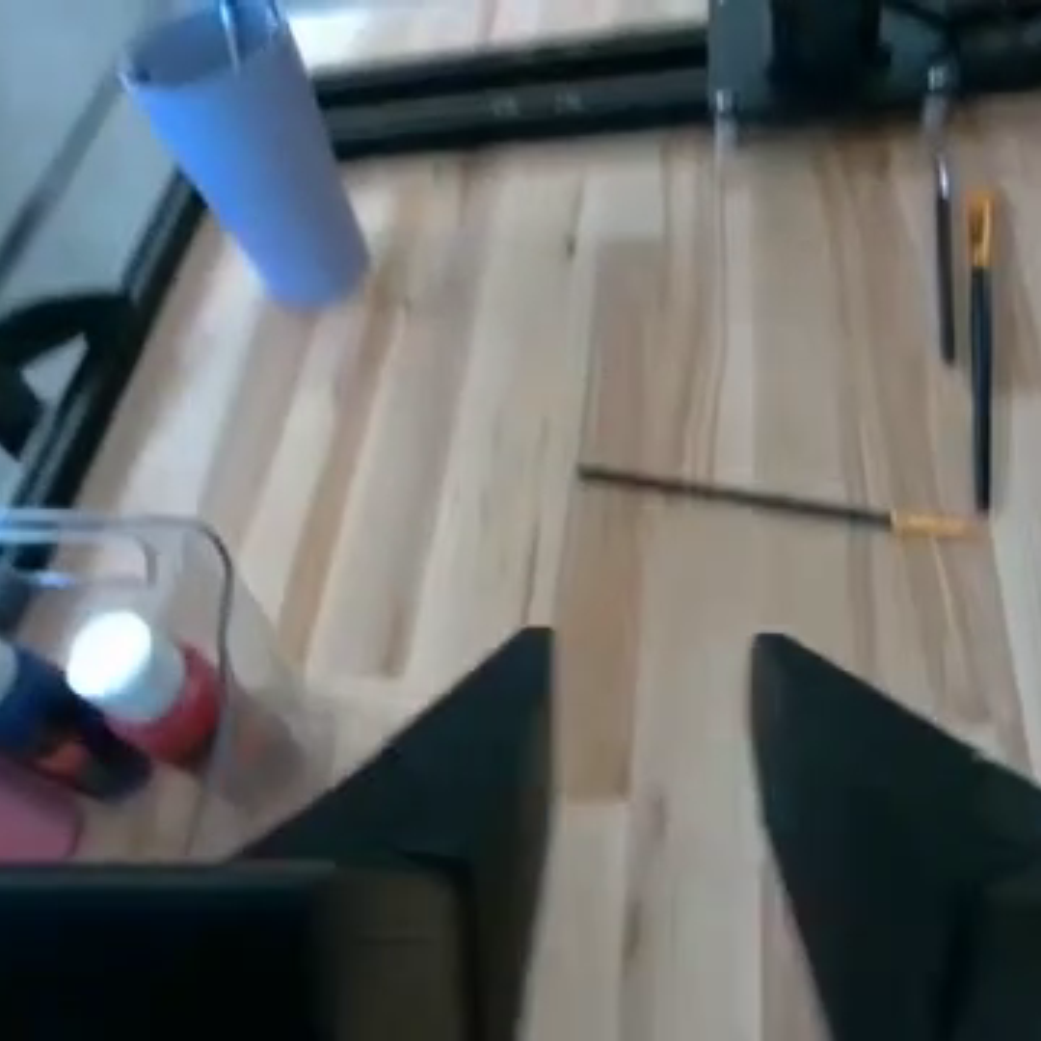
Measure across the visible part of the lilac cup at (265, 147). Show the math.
Actual size: about 6.9 cm
Edge pixels: (199, 191), (323, 111)
Size in the image = sqrt((323 - 199)^2 + (191 - 111)^2) = 148 px
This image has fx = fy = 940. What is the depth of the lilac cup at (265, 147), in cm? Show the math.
Depth = focal length * actual size / size in the image = 940 * 6.9 / 148 = 43.8 cm
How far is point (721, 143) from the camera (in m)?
0.510
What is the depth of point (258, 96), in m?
0.405
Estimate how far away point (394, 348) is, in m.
0.468
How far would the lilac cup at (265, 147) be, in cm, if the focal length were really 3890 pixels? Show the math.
Depth = focal length * actual size / size in the image = 3890 * 6.9 / 148 = 181.4 cm
